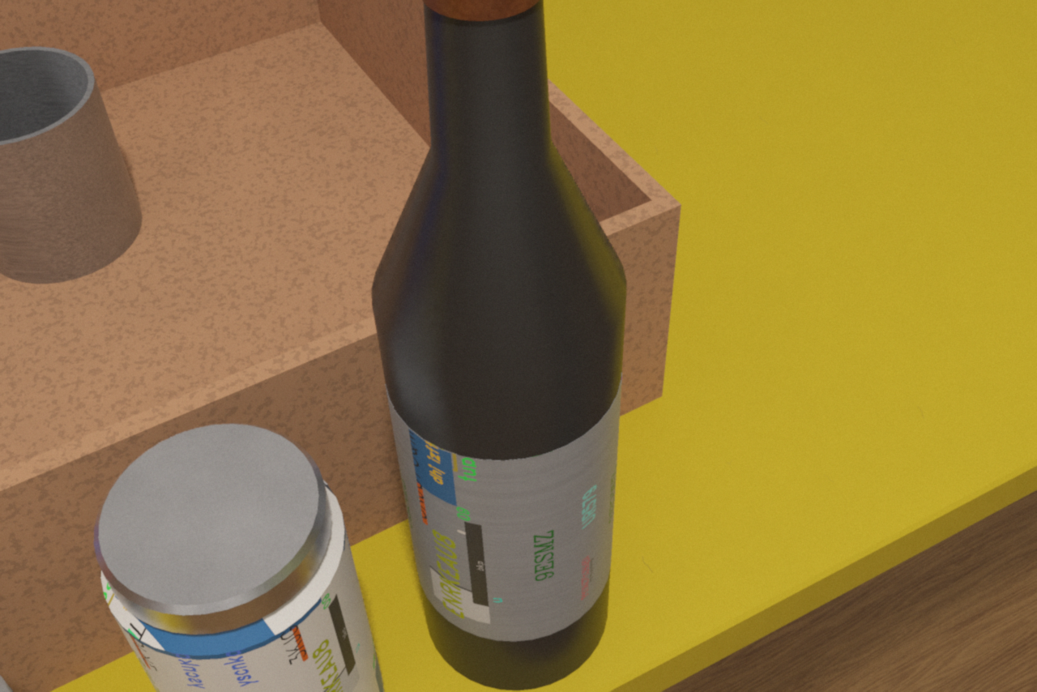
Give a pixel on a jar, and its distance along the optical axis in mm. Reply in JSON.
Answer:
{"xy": [234, 567], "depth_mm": 334}

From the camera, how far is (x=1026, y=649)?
4.681 ft

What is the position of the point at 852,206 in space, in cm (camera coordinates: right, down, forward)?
(18.7, -7.8, 64.4)

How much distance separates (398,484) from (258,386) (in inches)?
4.00

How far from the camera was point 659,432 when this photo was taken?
0.54 meters

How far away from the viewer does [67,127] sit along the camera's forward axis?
563 mm

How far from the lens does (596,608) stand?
44.1cm

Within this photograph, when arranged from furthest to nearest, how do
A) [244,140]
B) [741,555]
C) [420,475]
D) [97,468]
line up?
1. [244,140]
2. [741,555]
3. [97,468]
4. [420,475]

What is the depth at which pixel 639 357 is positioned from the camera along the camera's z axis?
20.58 inches

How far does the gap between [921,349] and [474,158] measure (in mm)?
354

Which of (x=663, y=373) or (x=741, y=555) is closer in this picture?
(x=741, y=555)

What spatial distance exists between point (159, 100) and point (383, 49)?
0.15 m

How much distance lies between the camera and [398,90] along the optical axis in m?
0.70

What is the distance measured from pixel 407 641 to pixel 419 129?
333 mm

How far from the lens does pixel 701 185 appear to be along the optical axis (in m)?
0.66

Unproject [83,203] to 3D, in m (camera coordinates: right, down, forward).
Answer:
(-0.223, -0.073, 0.592)

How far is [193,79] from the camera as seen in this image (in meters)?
0.74
